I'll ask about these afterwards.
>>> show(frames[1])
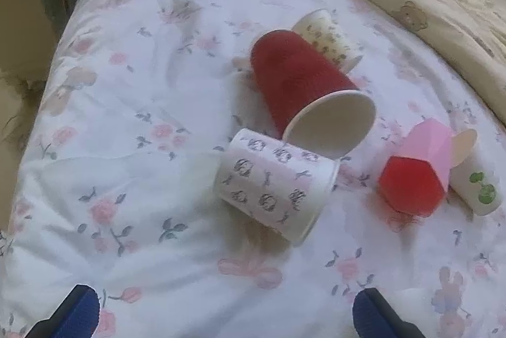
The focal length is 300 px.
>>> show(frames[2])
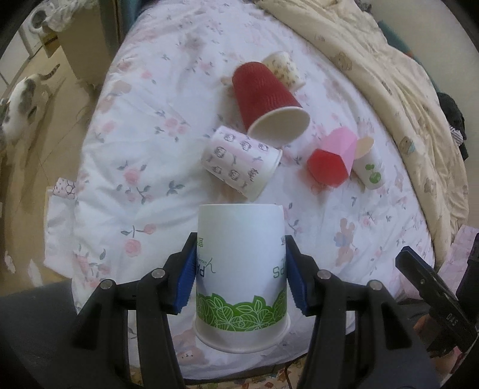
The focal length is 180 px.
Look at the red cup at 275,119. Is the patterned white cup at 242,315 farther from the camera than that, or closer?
closer
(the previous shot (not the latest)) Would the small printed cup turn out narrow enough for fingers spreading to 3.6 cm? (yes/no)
no
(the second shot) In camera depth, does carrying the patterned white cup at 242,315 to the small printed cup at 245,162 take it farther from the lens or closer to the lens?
farther
